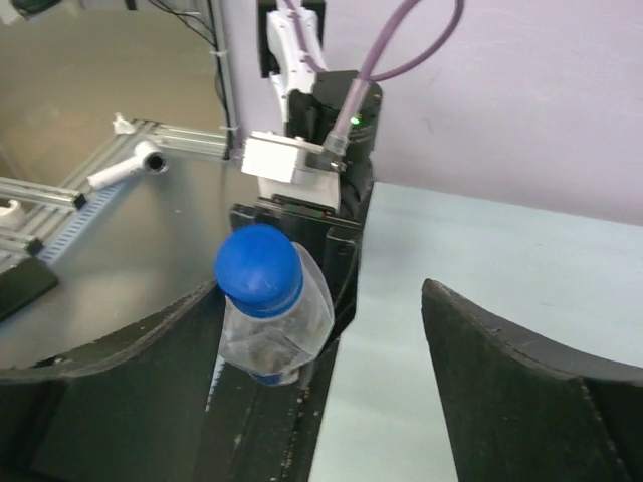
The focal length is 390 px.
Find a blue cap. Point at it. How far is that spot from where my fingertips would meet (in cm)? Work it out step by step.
Where the fingertips would meet: pixel (322, 288), depth ≈ 14.9 cm
Blue cap: pixel (257, 265), depth ≈ 13.6 cm
Ahead = object depth − fingertip depth = 13.6 − 14.9 = -1.3 cm
Right of the fingertips ≈ -2.2 cm
Down from the fingertips ≈ -0.9 cm
Distance = √(ahead² + right² + down²) = √((-1.3)² + (-2.2)² + (-0.9)²) = 2.7 cm
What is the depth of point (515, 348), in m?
0.082
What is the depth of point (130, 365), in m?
0.077
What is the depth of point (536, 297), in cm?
64.7
